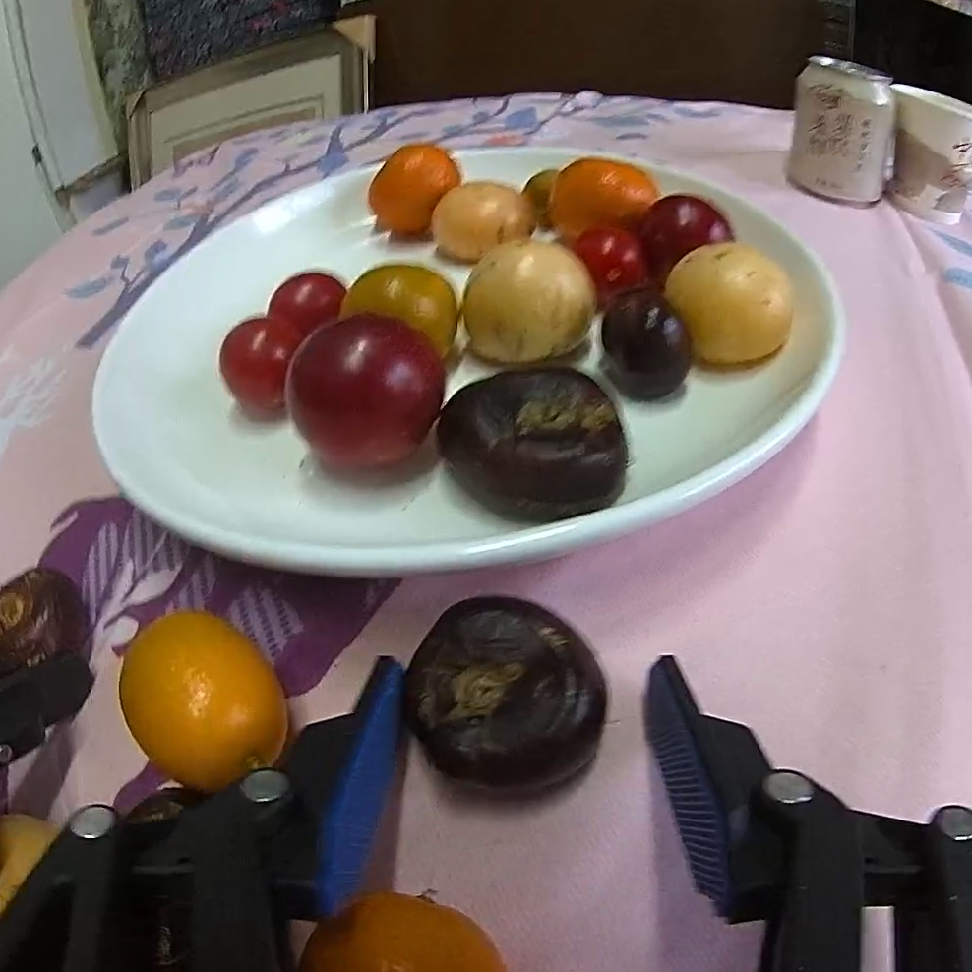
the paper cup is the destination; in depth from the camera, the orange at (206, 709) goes farther
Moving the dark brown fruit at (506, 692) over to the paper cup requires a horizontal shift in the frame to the right.
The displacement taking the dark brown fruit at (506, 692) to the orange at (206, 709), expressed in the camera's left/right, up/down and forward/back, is 2.3 inches to the left, 0.2 inches down and 0.3 inches back.
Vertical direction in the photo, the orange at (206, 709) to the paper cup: up.
